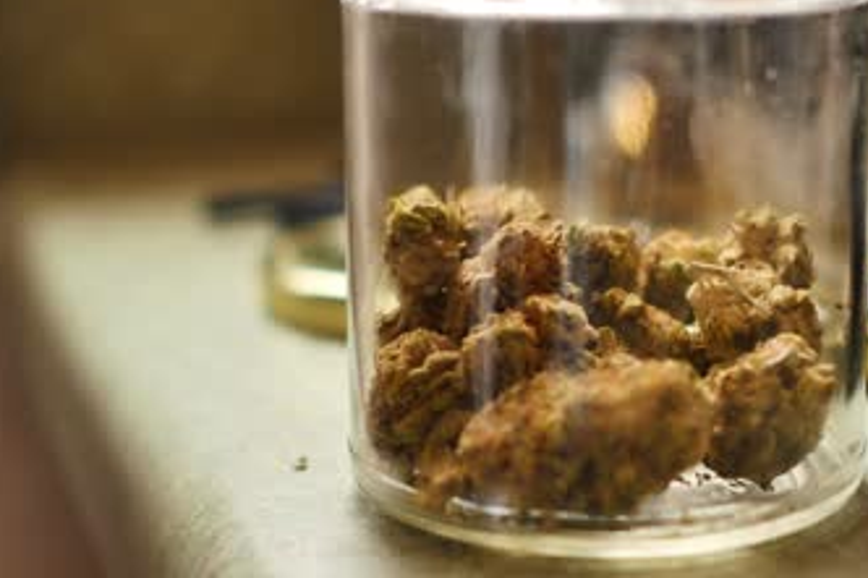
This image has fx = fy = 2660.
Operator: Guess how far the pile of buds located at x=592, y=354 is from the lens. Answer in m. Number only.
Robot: 0.362
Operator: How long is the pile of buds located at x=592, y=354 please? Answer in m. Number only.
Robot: 0.062
